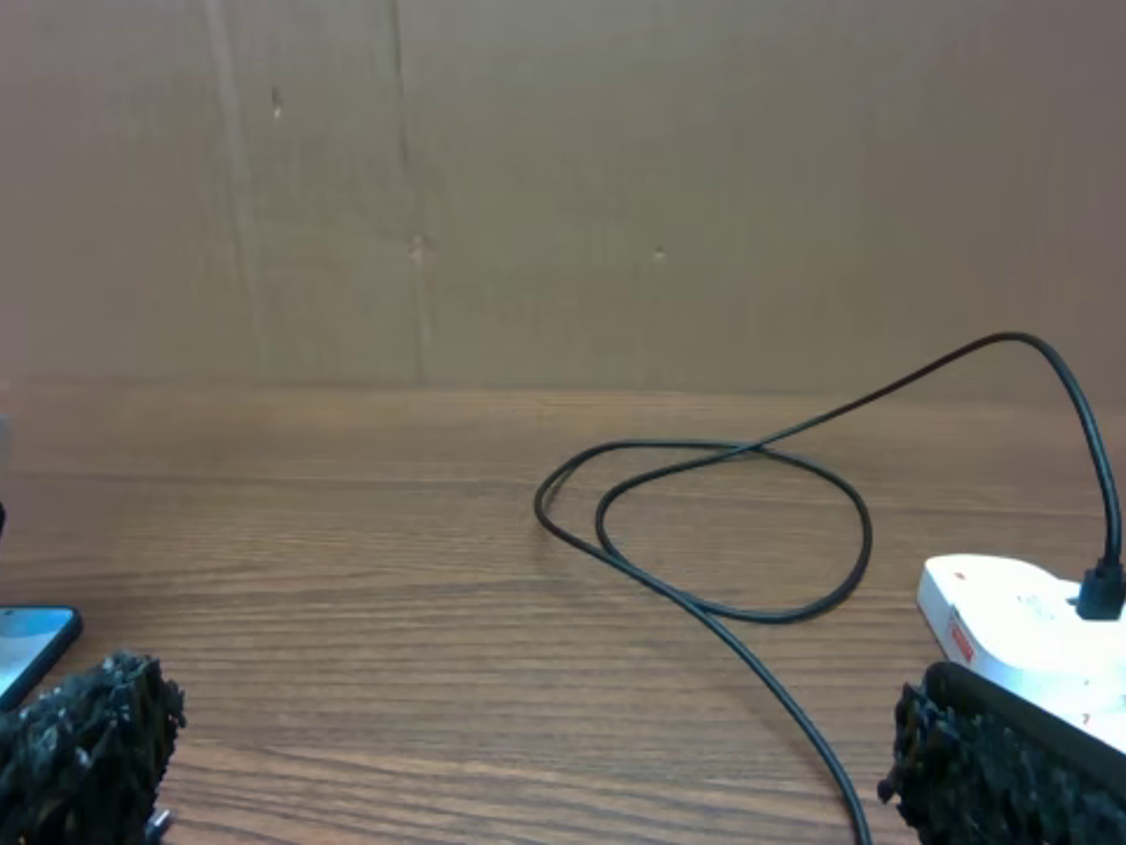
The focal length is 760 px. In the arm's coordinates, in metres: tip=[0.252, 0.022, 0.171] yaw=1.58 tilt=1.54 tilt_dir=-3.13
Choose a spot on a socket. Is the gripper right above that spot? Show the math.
Socket: pixel (1023, 616)
Going straight down, the gripper lands: below the image
Gap right in the image ≈ 0.185 m
Gap up in the image ≈ 0.162 m
Image right, in the arm's axes = (cos(yaw), sin(yaw)) = (cos(1.58), sin(1.58)) = (-0.009, 1.000)
Image up, in the arm's axes = (-sin(yaw), cos(yaw)) = (-1.000, -0.009)
Move = gap right × image right + gap up × image up = 0.185 × (-0.009, 1.000) + 0.162 × (-1.000, -0.009) = (-0.164, 0.184) m
Target = tip + move = (0.252, 0.022) + (-0.164, 0.184) = (0.088, 0.206) m
Distance to move = √((-0.164)² + 0.184²) = 0.246 m
Lined up (within 0.02 m)? 0.246 ≥ 0.02, so no
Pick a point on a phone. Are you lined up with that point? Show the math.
Phone: pixel (17, 646)
Going straight down, the gripper lands: below the image
Gap right in the image ≈ -0.254 m
Gap up in the image ≈ 0.200 m
Image right, in the arm's axes = (cos(yaw), sin(yaw)) = (cos(1.58), sin(1.58)) = (-0.009, 1.000)
Image up, in the arm's axes = (-sin(yaw), cos(yaw)) = (-1.000, -0.009)
Move = gap right × image right + gap up × image up = -0.254 × (-0.009, 1.000) + 0.200 × (-1.000, -0.009) = (-0.198, -0.256) m
Target = tip + move = (0.252, 0.022) + (-0.198, -0.256) = (0.054, -0.234) m
Distance to move = √((-0.198)² + (-0.256)²) = 0.324 m
Lined up (within 0.02 m)? 0.324 ≥ 0.02, so no
